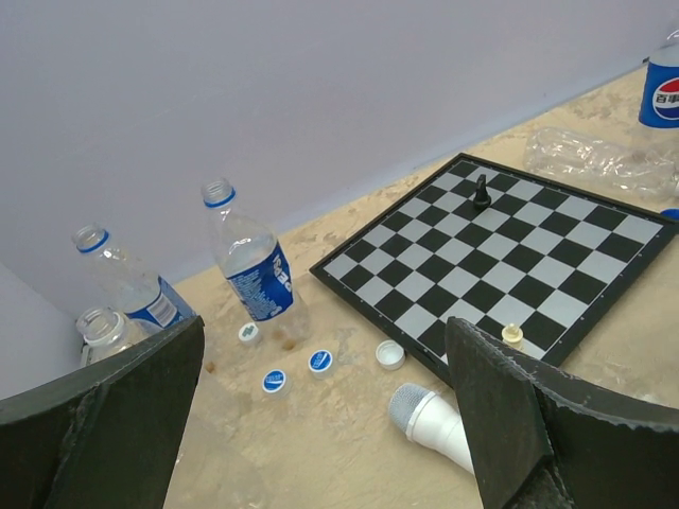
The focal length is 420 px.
Would pulling the white cap at x=389, y=354 toward the bottle at x=250, y=260 mean dragging it to the left in the image?
Answer: yes
If the gripper slid straight sideways into the white cap at x=389, y=354, which side of the white cap at x=389, y=354, as the camera sees it, would take the hit, right or left?
Answer: left
